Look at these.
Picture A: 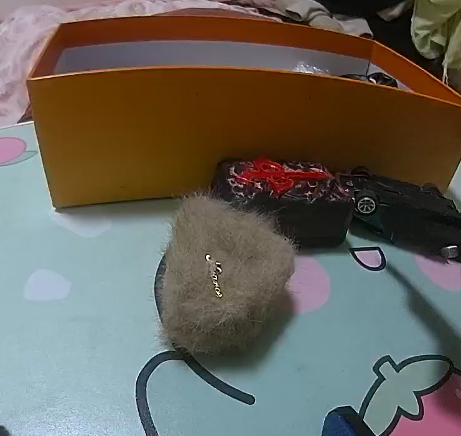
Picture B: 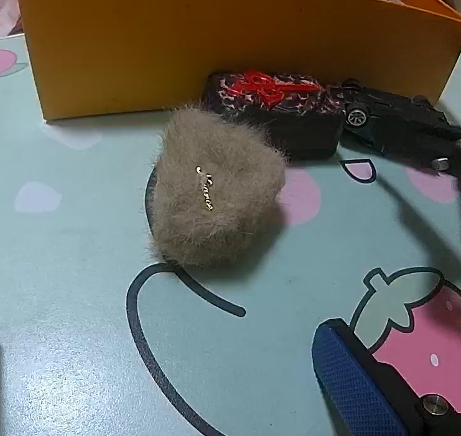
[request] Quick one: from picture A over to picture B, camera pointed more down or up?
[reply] Down
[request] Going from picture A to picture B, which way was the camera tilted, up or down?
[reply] Down
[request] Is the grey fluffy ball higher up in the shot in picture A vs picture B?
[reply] No
